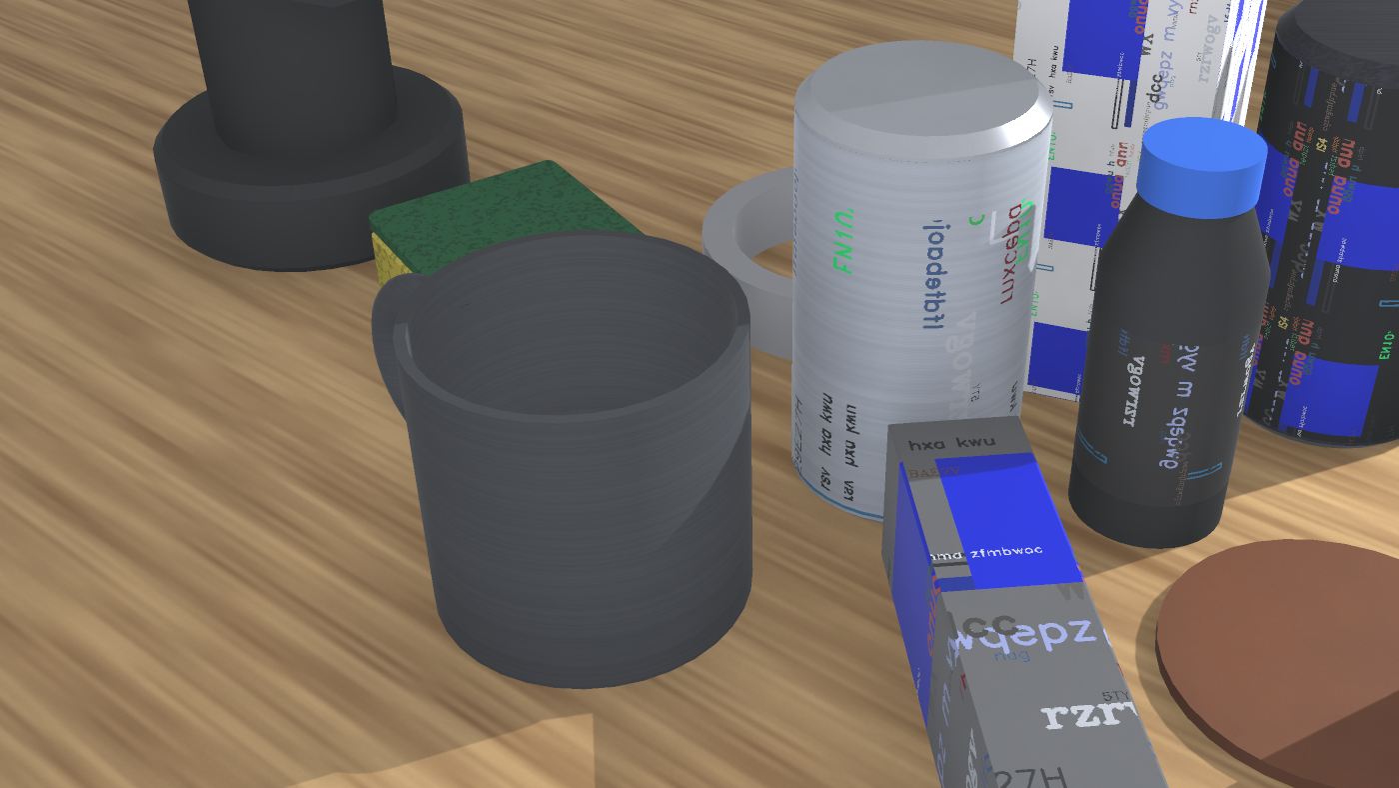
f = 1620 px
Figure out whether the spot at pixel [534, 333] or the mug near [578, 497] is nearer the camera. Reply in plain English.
Between the spot at pixel [534, 333] and the mug near [578, 497], the nearer to the camera turns out to be the mug near [578, 497].
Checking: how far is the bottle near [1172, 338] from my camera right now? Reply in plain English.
The depth of the bottle near [1172, 338] is 411 mm.
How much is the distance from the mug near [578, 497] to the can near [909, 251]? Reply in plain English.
The real-world distance between the mug near [578, 497] and the can near [909, 251] is approximately 104 mm.
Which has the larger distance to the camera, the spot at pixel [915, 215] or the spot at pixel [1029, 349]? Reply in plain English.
Between the spot at pixel [915, 215] and the spot at pixel [1029, 349], the object deeper in the scene is the spot at pixel [1029, 349].
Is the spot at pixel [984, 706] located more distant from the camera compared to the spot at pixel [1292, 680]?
no
